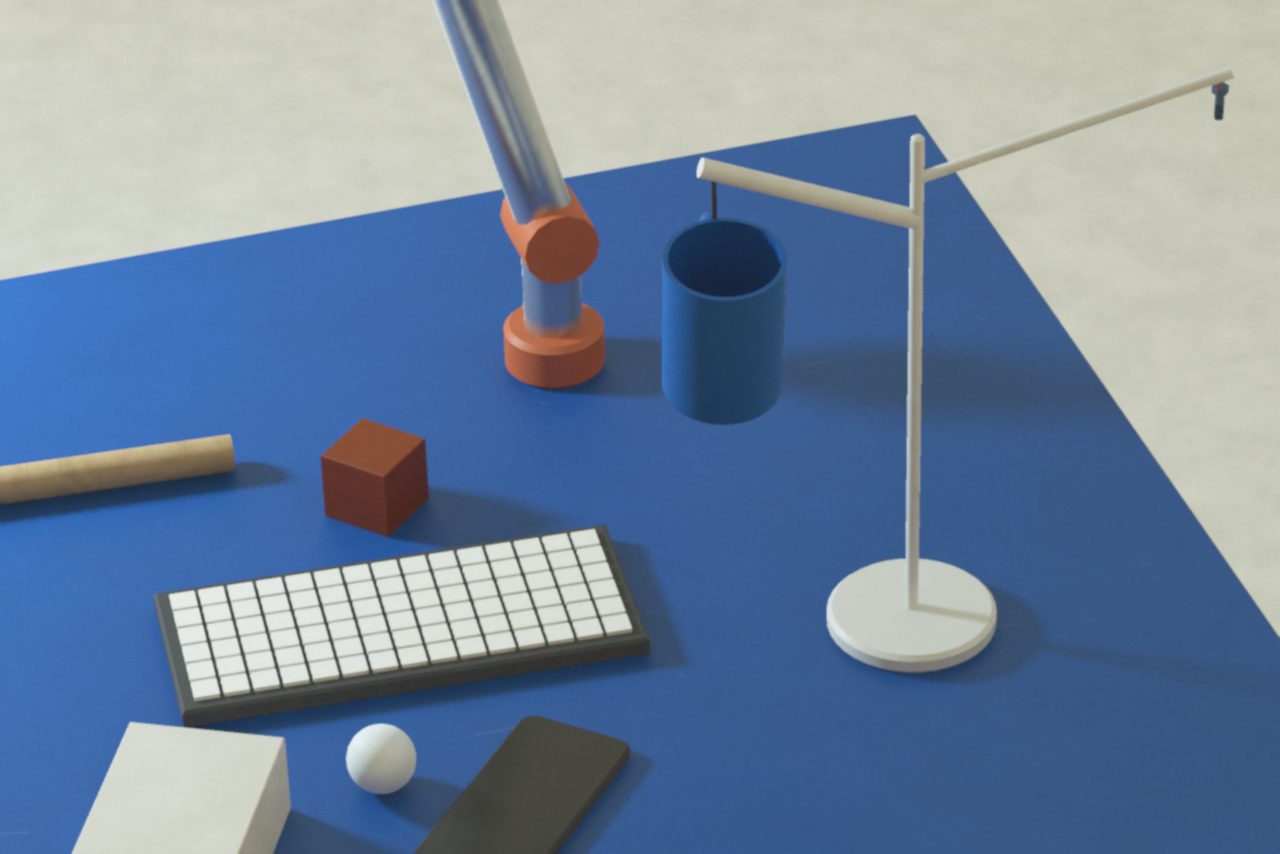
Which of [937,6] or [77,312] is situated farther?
[937,6]

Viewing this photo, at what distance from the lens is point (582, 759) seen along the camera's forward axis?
287.5cm

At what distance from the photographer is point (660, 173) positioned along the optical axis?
345.2cm

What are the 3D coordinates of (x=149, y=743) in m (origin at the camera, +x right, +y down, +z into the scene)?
(-0.298, 0.192, 2.821)

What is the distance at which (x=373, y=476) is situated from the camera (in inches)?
120.47

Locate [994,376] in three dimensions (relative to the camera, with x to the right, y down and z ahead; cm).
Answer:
(24.6, -3.5, 322.3)

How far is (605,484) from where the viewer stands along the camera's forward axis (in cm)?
312.8

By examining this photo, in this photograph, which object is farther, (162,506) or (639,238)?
(639,238)

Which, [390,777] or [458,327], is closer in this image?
[390,777]

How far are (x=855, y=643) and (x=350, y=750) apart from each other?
0.34 metres

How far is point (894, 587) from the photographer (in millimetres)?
3003

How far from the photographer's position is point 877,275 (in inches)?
131.15

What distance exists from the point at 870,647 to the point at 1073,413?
315 mm

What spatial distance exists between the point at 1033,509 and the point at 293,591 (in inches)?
19.53

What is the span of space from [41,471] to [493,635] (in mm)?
357

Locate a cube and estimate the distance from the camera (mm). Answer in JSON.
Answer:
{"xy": [375, 477], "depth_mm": 3059}

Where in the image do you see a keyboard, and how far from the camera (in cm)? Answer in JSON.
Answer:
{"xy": [398, 625], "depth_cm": 297.7}

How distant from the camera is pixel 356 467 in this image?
10.054 ft

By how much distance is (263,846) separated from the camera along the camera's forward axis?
279.4cm
